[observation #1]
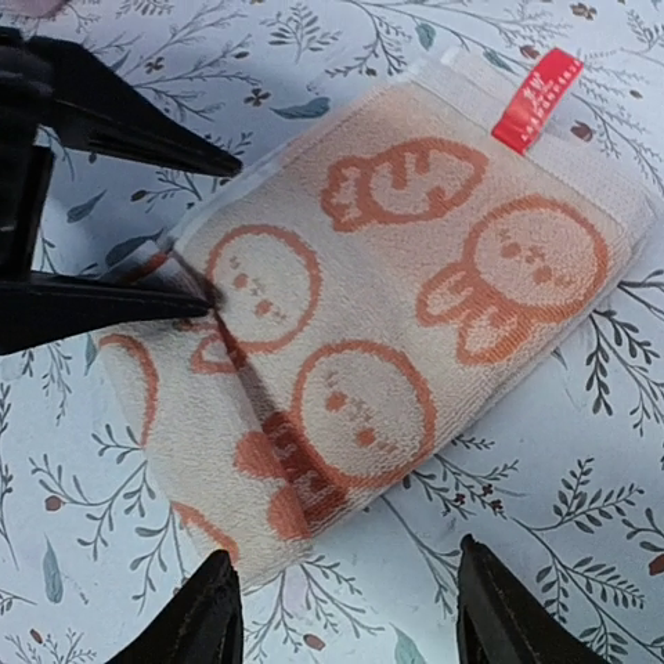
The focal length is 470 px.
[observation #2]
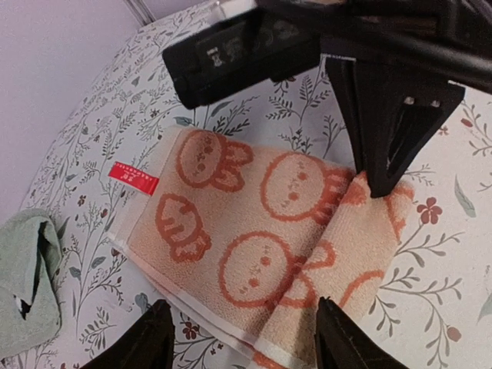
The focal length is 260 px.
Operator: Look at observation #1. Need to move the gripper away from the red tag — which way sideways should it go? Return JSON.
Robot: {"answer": "left"}
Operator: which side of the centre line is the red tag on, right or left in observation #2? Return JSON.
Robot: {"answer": "left"}
